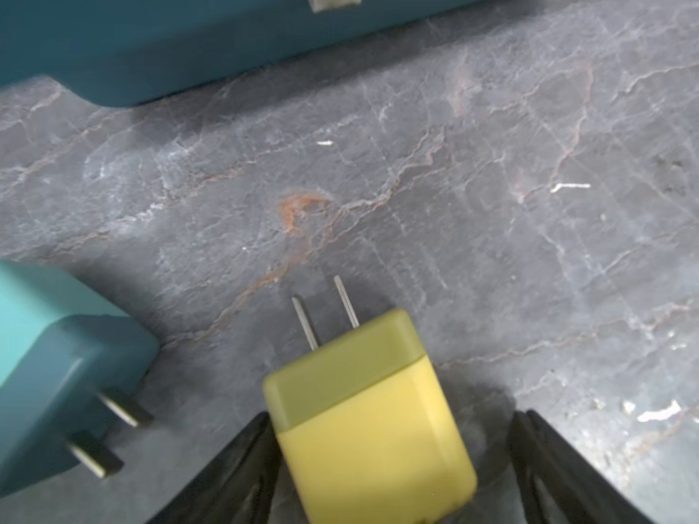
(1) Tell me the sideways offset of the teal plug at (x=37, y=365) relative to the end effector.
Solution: Something like 9 centimetres to the left.
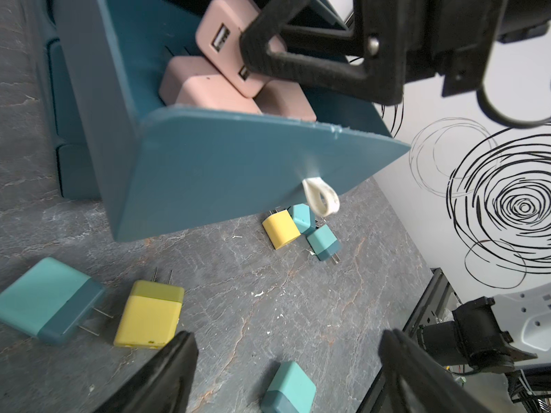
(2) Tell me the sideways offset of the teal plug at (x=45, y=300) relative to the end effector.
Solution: Something like 16 centimetres to the left.
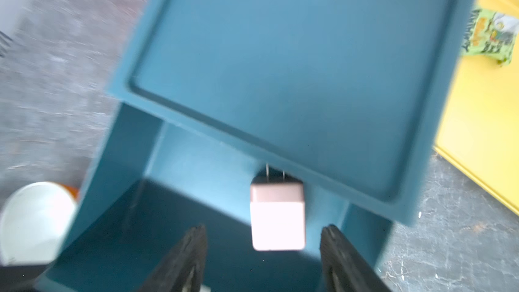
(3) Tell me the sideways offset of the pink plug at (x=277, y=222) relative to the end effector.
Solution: Something like 1 centimetre to the right.
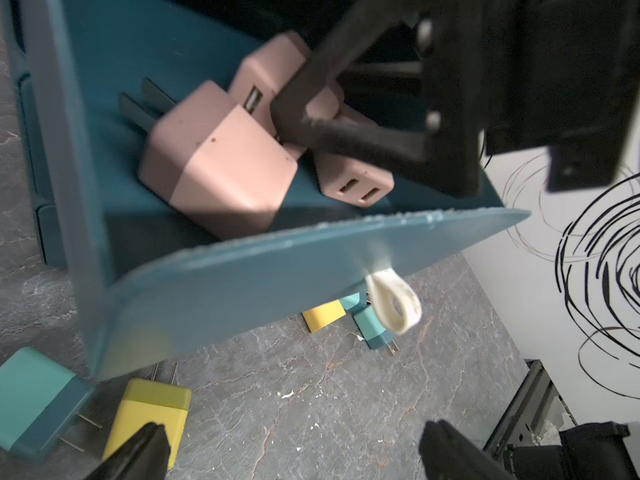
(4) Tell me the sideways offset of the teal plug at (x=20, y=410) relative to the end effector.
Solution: Something like 14 centimetres to the left.
